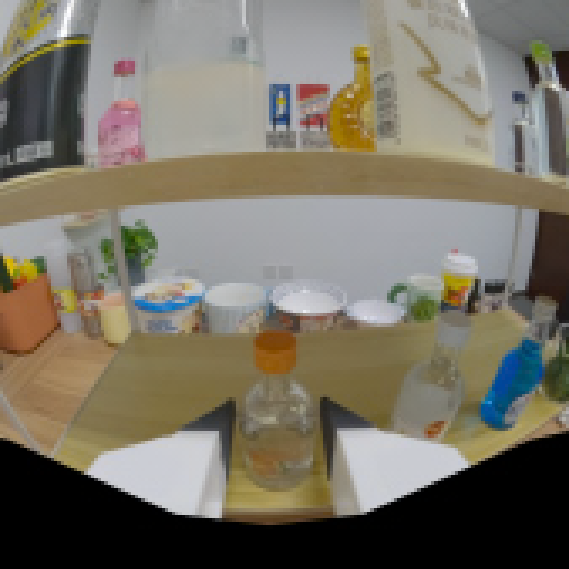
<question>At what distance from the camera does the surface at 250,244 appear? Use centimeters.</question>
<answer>194cm</answer>
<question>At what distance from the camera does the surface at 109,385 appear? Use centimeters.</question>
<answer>21cm</answer>
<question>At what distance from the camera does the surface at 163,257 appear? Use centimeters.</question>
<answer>192cm</answer>
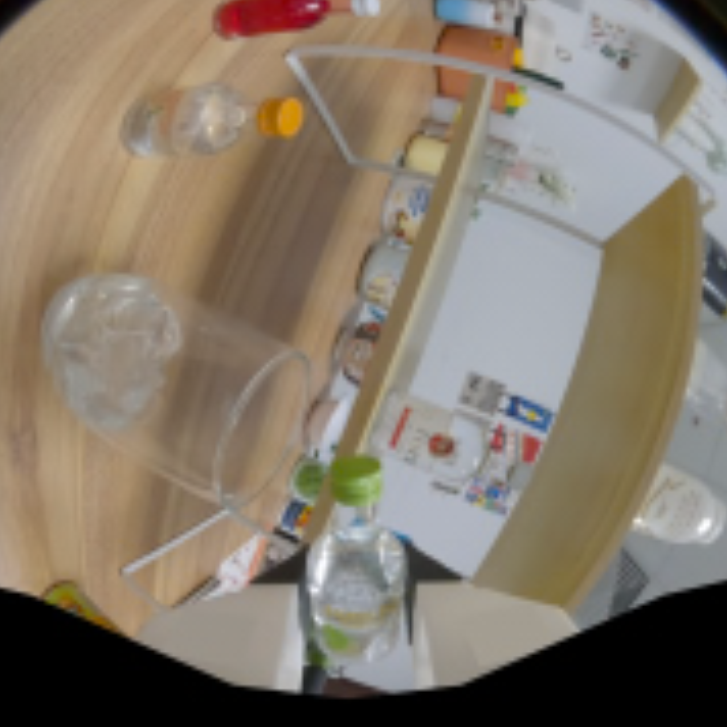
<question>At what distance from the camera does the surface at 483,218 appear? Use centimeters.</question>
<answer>189cm</answer>
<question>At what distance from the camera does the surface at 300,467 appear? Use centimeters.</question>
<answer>66cm</answer>
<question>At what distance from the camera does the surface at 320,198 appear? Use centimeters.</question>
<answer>36cm</answer>
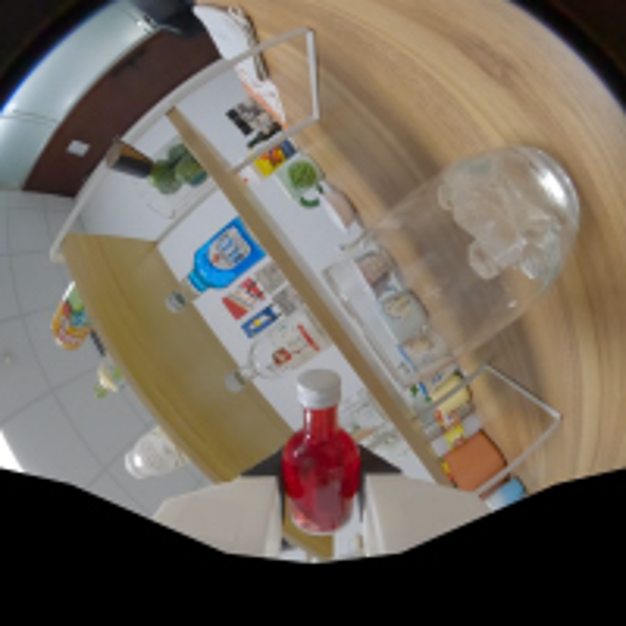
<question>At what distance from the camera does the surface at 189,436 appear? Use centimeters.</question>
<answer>21cm</answer>
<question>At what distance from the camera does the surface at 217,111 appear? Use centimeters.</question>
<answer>182cm</answer>
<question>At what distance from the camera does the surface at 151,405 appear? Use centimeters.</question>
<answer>20cm</answer>
